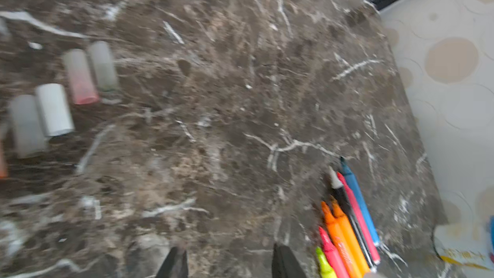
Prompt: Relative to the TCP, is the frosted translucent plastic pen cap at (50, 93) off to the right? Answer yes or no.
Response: no

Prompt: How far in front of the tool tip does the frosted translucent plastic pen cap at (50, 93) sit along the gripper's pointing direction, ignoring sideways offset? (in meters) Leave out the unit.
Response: 0.100

